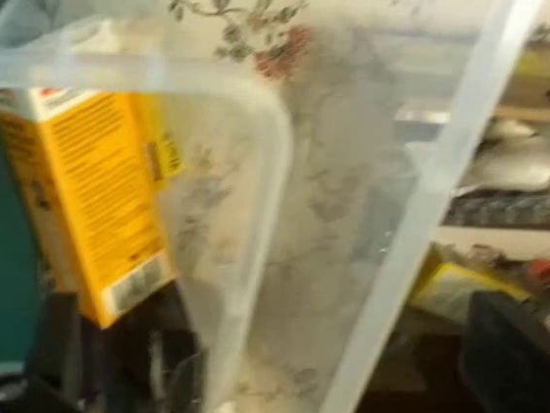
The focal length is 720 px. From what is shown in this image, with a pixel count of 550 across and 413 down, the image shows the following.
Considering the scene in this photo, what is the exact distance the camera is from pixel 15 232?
33.4 centimetres

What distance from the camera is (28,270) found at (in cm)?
34.9

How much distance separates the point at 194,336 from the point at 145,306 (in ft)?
0.12

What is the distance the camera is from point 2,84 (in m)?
0.22

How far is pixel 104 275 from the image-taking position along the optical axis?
33.4 cm

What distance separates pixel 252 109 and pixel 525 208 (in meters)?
0.38

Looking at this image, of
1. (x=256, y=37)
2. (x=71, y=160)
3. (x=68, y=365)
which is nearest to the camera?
(x=68, y=365)

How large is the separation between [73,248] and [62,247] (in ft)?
0.04

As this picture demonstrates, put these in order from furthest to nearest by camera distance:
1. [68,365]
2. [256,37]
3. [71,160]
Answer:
[256,37], [71,160], [68,365]

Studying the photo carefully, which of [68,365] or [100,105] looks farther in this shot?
[100,105]

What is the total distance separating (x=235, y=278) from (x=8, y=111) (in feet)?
0.40

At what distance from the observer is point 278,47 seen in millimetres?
503

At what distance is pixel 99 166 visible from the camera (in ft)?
1.03

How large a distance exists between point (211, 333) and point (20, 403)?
223mm

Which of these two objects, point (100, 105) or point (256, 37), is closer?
point (100, 105)

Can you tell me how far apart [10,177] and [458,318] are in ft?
1.37

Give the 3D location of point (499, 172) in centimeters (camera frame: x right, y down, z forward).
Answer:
(15.2, -2.3, 53.6)

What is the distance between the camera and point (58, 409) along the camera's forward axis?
106mm

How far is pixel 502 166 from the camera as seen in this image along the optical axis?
0.53 m

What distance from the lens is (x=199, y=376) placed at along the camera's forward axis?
0.33 meters

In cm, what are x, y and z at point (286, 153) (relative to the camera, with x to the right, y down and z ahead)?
(0.4, -1.9, 26.9)

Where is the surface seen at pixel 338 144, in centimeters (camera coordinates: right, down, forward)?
(4.3, -4.3, 52.4)
